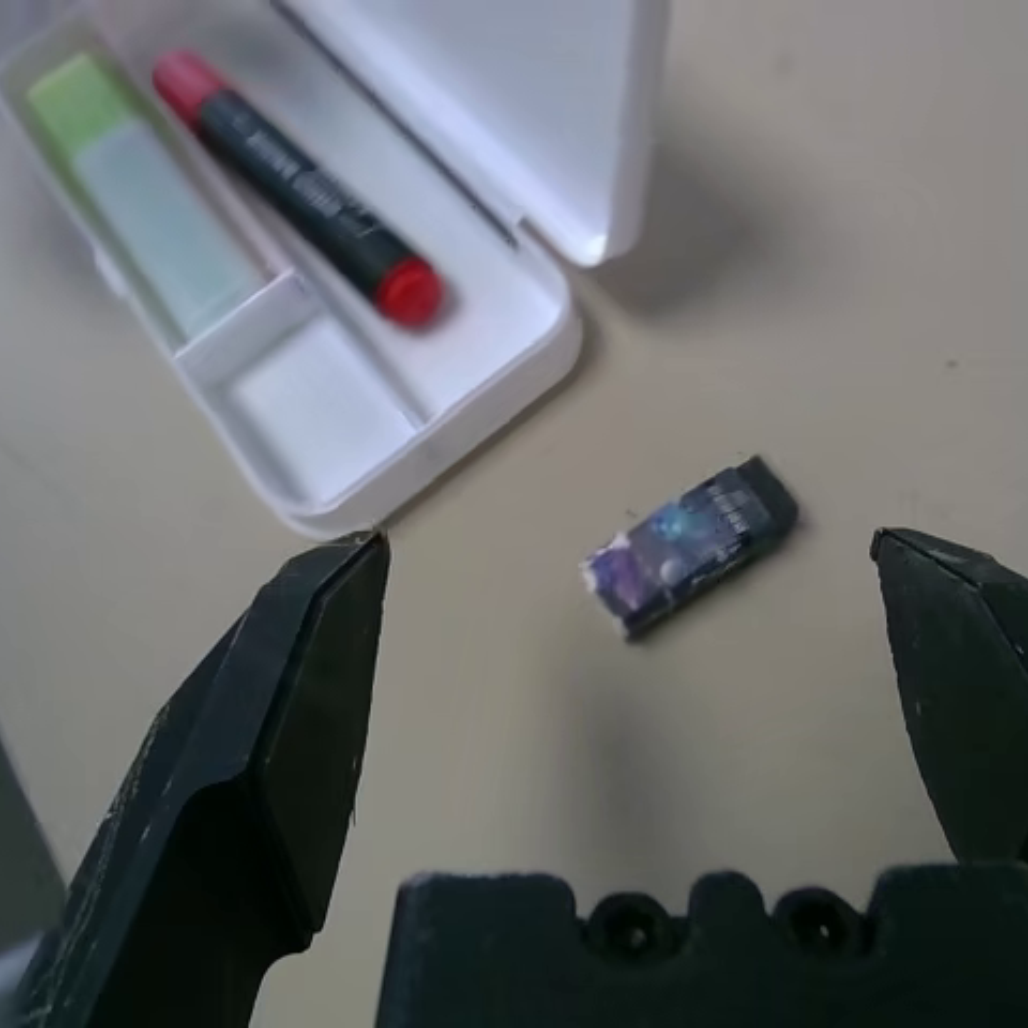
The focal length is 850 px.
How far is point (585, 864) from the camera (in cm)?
16.0
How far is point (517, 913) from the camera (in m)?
0.061
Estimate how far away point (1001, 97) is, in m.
0.205
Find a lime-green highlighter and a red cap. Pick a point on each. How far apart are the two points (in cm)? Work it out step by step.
Lime-green highlighter: at (189, 258), depth ~ 22.8 cm
Red cap: at (185, 80), depth ~ 23.7 cm
Offset in the image plane ~ 5.3 cm
Depth offset = 23.7 - 22.8 = 0.9 cm
Distance = sqrt(offset in the image plane**2 + depth offset**2) = sqrt(5.3**2 + 0.9**2) = 5.4 cm
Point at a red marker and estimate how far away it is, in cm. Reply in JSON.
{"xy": [380, 266], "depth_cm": 20.0}
